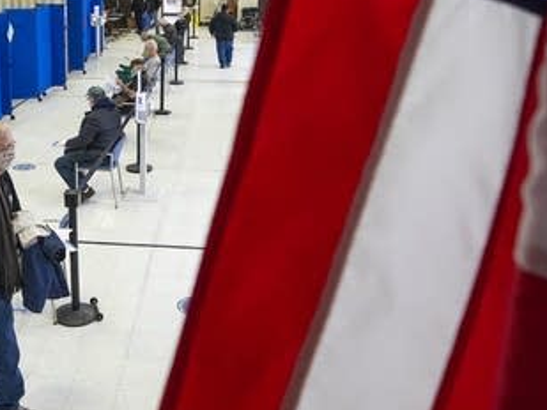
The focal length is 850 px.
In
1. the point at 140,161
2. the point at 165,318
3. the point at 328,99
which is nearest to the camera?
the point at 328,99

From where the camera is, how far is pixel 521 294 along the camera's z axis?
65 cm

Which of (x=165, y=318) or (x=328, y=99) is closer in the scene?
(x=328, y=99)

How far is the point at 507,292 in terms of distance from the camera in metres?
1.02

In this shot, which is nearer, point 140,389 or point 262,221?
point 262,221

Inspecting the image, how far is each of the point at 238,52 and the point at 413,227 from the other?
22477 millimetres

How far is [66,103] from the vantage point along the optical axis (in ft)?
47.2

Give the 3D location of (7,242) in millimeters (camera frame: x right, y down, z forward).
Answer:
(-1355, 194, 4309)

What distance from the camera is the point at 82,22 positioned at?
61.1ft

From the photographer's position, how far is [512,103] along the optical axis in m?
0.91

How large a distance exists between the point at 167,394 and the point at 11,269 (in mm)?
3619

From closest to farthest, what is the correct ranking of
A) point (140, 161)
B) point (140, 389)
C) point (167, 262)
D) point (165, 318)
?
point (140, 389) < point (165, 318) < point (167, 262) < point (140, 161)

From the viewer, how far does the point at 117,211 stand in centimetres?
848

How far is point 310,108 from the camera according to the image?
2.91 ft

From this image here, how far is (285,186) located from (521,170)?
27 centimetres

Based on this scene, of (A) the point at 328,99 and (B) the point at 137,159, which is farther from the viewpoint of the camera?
(B) the point at 137,159

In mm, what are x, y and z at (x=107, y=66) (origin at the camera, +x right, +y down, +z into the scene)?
(-3841, -3205, 19590)

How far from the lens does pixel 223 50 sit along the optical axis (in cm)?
1925

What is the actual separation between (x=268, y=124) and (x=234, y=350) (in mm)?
258

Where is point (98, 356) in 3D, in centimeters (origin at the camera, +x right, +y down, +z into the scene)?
(-112, 97, 541)

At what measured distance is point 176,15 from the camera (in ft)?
99.1

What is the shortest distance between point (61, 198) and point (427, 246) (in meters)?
8.13

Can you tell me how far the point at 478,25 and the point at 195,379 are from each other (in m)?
0.49
